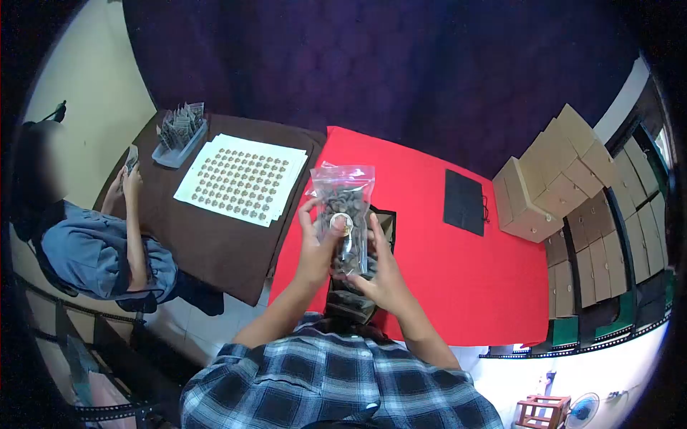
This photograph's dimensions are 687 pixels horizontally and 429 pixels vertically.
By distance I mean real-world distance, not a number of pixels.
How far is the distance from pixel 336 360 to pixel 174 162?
106.6 centimetres

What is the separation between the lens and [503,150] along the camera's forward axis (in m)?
0.838

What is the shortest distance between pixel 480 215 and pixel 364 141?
2.021 feet

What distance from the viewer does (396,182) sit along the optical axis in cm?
83.9

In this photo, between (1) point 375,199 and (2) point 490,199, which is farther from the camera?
(2) point 490,199

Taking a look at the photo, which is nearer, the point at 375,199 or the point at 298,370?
the point at 298,370

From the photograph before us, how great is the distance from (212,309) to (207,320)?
19.49 inches

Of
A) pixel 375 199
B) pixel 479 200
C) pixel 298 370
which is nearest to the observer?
pixel 298 370

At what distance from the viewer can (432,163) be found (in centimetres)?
90.9

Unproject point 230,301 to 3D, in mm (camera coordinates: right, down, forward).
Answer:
(-832, 600, 1326)

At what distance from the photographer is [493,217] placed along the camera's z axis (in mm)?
864

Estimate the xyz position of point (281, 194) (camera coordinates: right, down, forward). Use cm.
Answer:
(-25.6, -9.3, 83.2)

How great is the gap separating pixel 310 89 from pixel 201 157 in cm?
59.4

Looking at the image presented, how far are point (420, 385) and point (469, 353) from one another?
158.1 cm

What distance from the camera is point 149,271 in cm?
46.5

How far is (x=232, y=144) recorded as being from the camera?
0.905 meters

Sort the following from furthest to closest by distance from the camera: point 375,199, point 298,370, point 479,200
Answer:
point 479,200 > point 375,199 > point 298,370

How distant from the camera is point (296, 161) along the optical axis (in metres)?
0.900

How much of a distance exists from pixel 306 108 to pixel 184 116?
617 mm

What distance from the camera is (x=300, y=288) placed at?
0.310 metres

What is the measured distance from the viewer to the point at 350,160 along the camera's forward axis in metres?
0.866

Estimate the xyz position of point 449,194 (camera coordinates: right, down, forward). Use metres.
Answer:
(0.440, -0.100, 0.873)
